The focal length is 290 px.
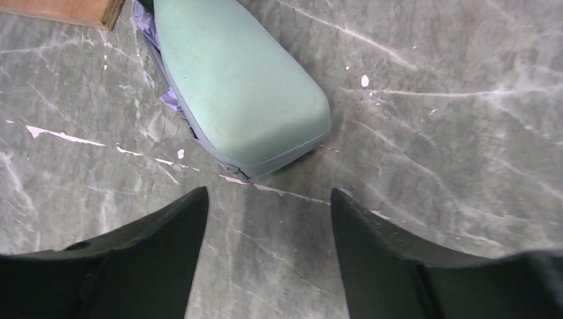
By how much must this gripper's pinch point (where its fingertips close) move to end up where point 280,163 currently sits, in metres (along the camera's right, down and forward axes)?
(0.006, -0.016, 0.016)

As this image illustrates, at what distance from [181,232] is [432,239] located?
13.6 cm

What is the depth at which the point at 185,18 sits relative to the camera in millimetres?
162

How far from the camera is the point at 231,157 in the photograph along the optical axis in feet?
0.489

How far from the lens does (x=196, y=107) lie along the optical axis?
0.502ft

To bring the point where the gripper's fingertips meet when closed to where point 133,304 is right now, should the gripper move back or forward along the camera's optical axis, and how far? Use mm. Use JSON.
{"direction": "back", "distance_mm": 76}

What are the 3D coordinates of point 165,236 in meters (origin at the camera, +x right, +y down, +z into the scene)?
(-0.038, 0.025, 0.093)

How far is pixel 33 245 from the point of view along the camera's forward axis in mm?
239

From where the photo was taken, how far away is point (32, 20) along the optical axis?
0.979 ft

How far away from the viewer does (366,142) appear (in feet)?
0.598

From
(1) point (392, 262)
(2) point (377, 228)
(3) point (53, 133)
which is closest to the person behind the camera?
(1) point (392, 262)

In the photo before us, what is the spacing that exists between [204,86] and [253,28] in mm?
47

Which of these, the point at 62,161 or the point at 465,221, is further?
the point at 62,161

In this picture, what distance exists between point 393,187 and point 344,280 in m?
0.079

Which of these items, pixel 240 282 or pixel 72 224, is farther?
pixel 72 224

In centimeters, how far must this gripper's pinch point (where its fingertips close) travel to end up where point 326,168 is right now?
5.3

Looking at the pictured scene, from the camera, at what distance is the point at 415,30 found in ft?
0.616

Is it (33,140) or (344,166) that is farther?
(33,140)

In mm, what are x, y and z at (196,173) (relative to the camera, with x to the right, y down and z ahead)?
(-62, 9, 211)

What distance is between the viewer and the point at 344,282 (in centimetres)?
11.6

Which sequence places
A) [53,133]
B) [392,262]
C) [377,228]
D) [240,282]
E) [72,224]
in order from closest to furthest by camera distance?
[392,262] < [377,228] < [240,282] < [72,224] < [53,133]

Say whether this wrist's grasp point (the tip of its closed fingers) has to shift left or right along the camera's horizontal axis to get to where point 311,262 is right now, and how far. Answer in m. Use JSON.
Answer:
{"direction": "right", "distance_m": 0.025}

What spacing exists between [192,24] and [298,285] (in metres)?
0.166

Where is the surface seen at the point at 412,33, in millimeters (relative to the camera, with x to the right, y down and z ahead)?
(87, -84, 188)

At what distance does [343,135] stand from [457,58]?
8.5cm

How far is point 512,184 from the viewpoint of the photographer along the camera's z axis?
0.157 meters

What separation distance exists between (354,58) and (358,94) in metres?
0.027
